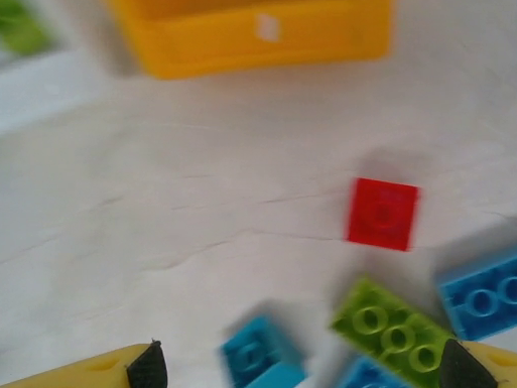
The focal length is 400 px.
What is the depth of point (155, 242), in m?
0.230
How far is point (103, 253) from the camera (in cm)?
23.4
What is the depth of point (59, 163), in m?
0.236
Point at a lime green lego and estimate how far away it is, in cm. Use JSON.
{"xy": [384, 328], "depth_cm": 19.5}
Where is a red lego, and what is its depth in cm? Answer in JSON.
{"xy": [382, 213], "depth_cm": 19.2}
